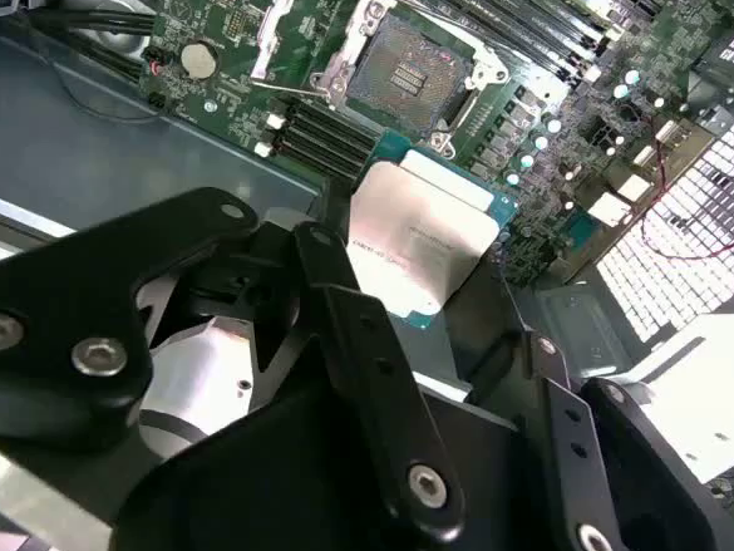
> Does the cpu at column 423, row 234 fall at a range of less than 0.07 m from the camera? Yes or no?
No.
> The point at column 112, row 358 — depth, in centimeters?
6.3 cm.
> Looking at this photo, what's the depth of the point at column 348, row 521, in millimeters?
61 mm.
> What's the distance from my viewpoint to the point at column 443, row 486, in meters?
0.064 m.
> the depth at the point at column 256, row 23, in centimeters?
28.2 cm.
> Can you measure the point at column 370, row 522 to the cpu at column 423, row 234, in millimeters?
96 mm.
